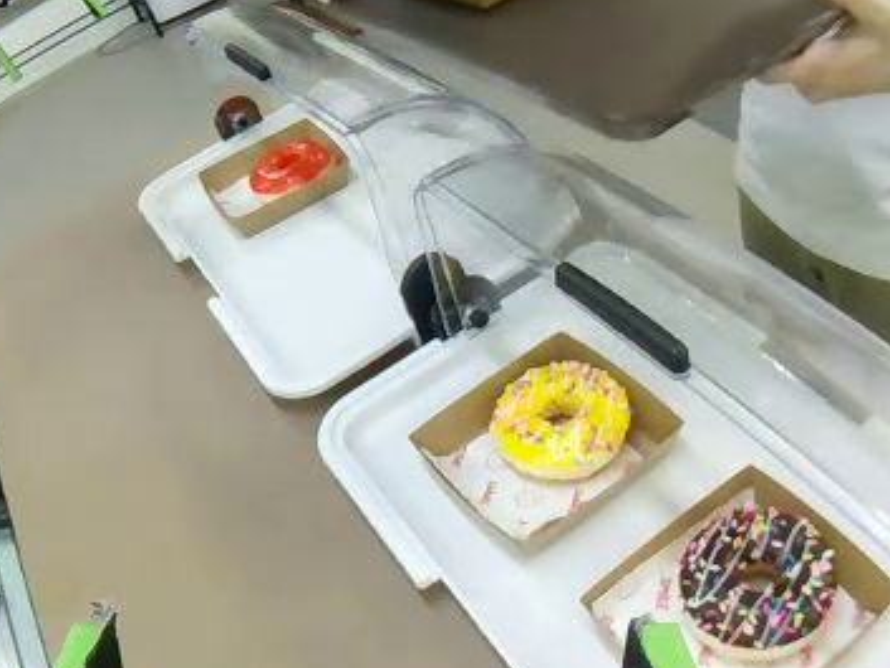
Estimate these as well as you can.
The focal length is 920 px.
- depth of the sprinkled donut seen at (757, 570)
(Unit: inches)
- 18.6in
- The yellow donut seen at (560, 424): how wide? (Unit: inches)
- 3.6in
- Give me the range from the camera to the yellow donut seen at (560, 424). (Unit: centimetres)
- 60.1cm
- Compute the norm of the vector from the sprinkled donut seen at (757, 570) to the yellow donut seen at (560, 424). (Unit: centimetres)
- 17.4cm
